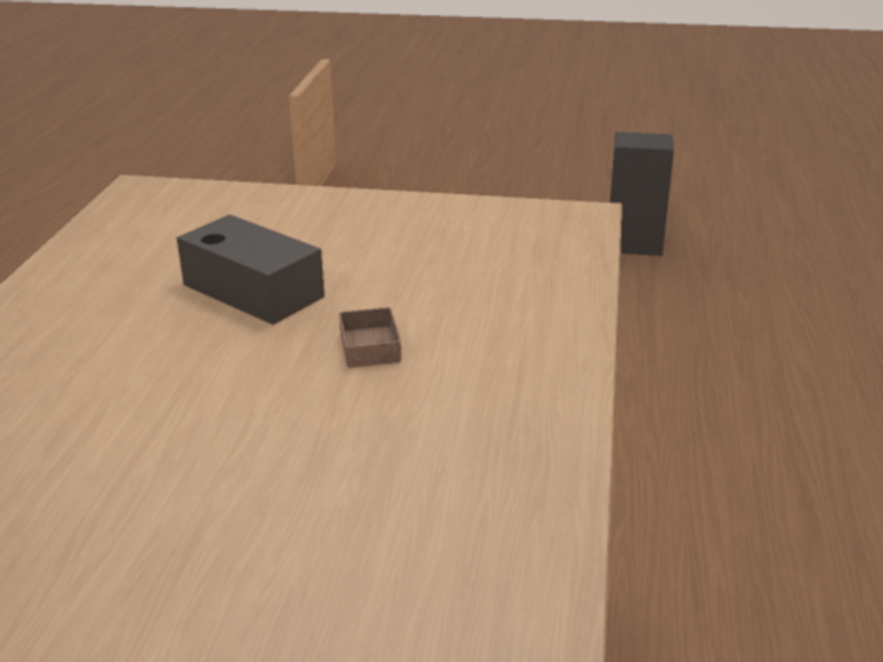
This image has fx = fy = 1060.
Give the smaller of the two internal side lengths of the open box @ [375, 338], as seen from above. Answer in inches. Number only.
2.2
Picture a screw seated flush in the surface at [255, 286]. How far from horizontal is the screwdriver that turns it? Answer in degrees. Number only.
0
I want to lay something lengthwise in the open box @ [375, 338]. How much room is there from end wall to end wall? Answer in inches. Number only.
3.0
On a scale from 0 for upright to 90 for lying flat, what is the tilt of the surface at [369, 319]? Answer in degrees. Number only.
0
